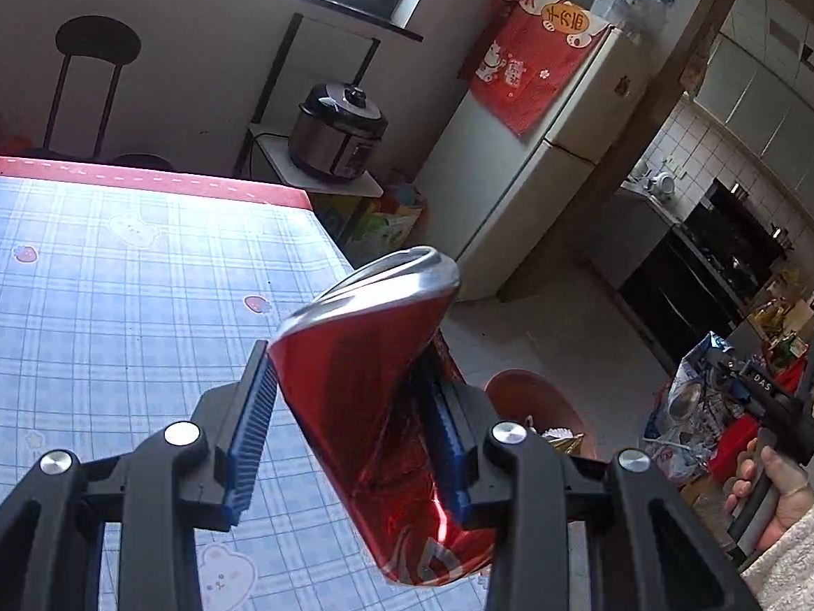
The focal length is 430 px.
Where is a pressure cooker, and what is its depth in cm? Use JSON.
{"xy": [337, 132], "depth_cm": 124.8}
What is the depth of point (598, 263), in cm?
300.5
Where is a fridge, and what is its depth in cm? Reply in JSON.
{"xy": [492, 189], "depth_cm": 159.8}
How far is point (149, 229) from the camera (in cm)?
48.4
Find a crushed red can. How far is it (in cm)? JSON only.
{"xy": [342, 356], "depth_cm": 8.9}
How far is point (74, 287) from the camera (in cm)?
37.6
